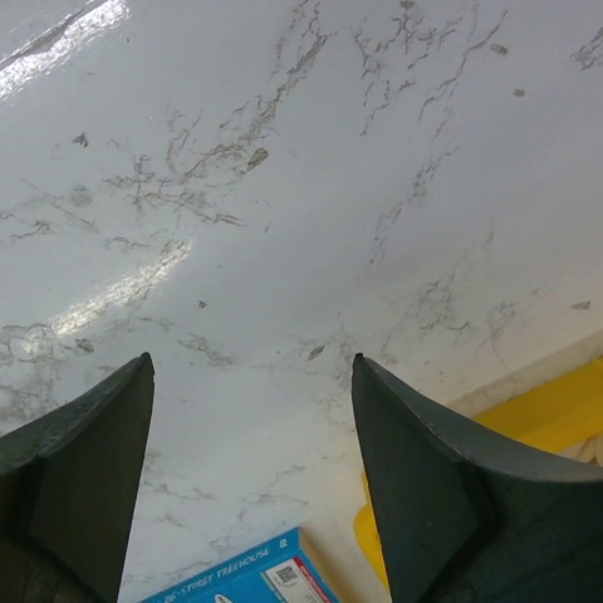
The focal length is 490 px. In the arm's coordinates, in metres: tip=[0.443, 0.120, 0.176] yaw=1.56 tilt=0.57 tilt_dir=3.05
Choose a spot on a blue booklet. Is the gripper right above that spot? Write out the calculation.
Blue booklet: at (275, 572)
Going straight down, the gripper lands at: (240, 258)
Offset right in the image ≈ 0.022 m
Offset up in the image ≈ -0.229 m
Image right, in the arm's axes = (cos(yaw), sin(yaw)) = (cos(1.56), sin(1.56)) = (0.011, 1.000)
Image up, in the arm's axes = (-sin(yaw), cos(yaw)) = (-1.000, 0.011)
Move = offset right × image right + offset up × image up = 0.022 × (0.011, 1.000) + (-0.229) × (-1.000, 0.011) = (0.229, 0.019) m
New position = tip + move = (0.443, 0.120) + (0.229, 0.019) = (0.672, 0.139) m
Length of the move = √(0.229² + 0.019²) = 0.230 m
Lined up (within 0.02 m)? 0.230 ≥ 0.02, so no
